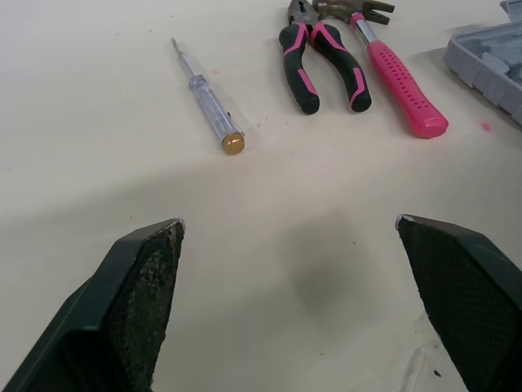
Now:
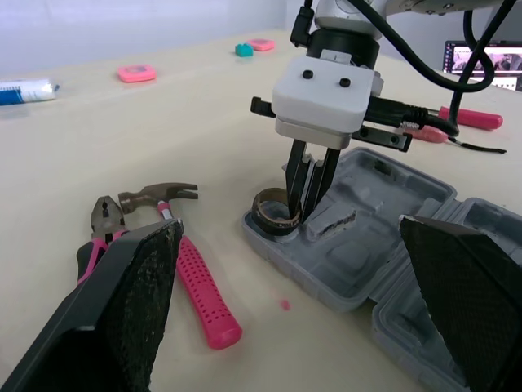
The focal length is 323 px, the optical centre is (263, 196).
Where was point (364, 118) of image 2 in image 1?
out of view
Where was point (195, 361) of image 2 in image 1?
[394, 140]
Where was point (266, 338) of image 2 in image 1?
[466, 145]
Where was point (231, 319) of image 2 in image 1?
[439, 113]
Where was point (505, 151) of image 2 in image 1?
out of view
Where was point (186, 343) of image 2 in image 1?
[385, 126]
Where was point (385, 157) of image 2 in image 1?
out of view
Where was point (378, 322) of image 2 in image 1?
out of view
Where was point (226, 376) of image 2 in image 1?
[425, 159]
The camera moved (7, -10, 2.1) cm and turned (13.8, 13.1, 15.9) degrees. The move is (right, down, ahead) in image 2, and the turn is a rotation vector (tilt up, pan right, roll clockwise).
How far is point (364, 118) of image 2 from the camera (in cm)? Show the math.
Match in image 1: out of view, so can't triangulate
Depth by eye: about 17.2 cm
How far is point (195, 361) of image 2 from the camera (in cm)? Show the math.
Match in image 1: (394, 140)
Lens distortion: small
Without the rotation = (394, 140) rotated by (-13.8, -13.1, -15.9) degrees = (305, 197)
Parallax in y = 197 - 361 = -164 px
Pixels from centre = 197 - 196 = 1 px
Depth = (focal length * move down - pixels from centre * move ahead) / parallax = (323 * (-10) - 1 * 2.1) / (-164) = (-3230 - 2.1) / (-164) = -3232.1 / (-164) = 19.7 cm
